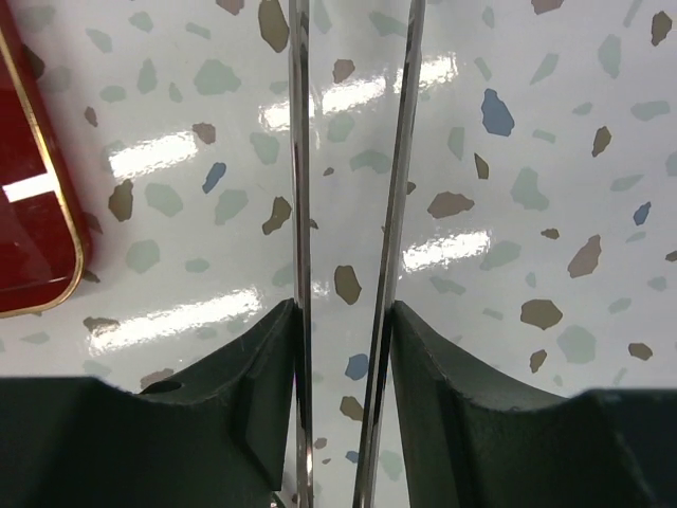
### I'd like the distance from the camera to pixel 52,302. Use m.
Pixel 52,302 sits about 0.19 meters away.

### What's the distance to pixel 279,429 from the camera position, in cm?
Pixel 279,429 sits about 11 centimeters away.

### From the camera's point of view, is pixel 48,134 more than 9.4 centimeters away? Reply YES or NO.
YES

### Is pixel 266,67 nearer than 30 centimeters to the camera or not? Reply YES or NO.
YES

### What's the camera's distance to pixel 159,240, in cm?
It's about 20 centimeters away.

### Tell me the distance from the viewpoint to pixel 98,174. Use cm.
Maybe 19 centimeters.

